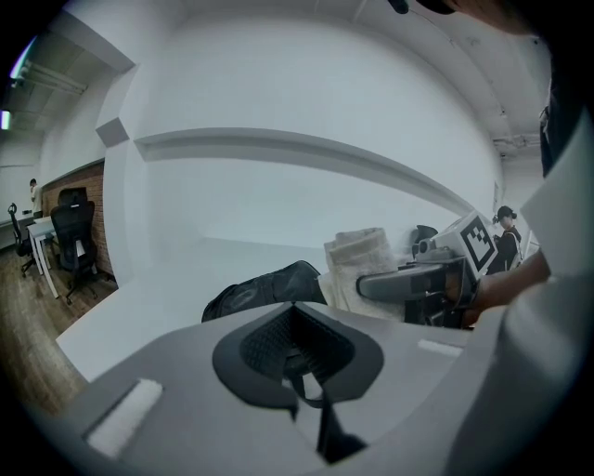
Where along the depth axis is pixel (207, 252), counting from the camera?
approx. 71.2 centimeters
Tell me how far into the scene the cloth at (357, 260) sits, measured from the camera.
approx. 16.1 centimeters
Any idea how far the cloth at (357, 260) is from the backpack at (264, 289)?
approx. 29.7 centimeters
